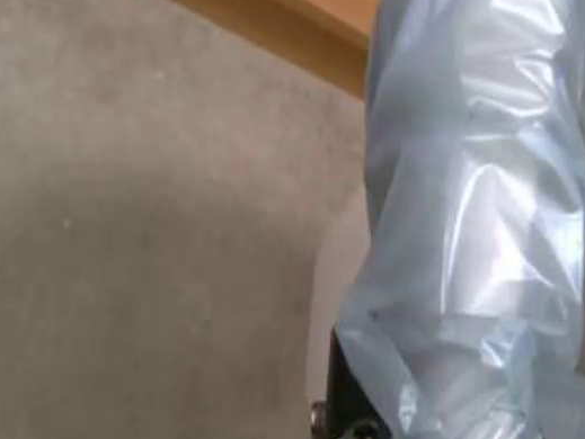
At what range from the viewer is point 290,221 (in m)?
0.458

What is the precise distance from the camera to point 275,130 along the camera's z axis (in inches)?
19.03

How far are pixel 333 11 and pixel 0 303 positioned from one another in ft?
0.944

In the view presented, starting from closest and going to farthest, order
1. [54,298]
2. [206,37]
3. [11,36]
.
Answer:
[54,298]
[11,36]
[206,37]

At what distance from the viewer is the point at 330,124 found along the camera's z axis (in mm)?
505

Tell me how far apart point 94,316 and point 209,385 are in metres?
0.082

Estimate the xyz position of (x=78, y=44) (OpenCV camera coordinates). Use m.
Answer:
(-0.159, -0.098, 0.449)

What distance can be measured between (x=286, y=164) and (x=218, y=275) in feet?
0.324

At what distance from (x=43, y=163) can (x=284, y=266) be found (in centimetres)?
17.7

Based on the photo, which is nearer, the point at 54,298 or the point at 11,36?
the point at 54,298

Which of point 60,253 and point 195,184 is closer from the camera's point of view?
point 60,253

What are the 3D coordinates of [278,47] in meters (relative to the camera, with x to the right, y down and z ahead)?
(-0.010, -0.112, 0.502)

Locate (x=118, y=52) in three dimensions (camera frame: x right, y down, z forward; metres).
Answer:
(-0.132, -0.096, 0.458)

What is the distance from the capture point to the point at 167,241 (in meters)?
0.417

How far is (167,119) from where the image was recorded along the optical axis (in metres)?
0.452

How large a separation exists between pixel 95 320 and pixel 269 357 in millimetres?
120

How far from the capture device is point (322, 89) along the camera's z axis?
1.686ft

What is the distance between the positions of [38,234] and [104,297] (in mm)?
52

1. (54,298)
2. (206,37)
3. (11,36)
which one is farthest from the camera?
(206,37)

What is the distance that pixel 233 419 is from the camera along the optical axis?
38.0 centimetres

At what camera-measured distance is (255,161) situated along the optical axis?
466mm

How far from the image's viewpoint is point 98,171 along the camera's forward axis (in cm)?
41.9
